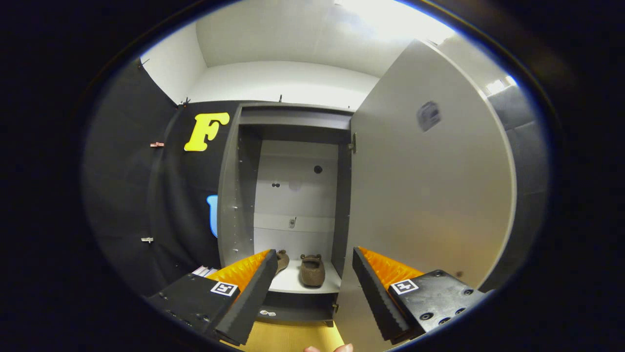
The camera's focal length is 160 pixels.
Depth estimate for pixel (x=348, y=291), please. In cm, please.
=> 31.8
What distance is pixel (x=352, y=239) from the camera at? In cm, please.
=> 36.4
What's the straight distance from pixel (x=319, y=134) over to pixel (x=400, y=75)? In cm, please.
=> 37.0
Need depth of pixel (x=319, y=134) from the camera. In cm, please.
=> 52.5
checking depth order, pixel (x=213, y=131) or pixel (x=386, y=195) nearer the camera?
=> pixel (x=386, y=195)
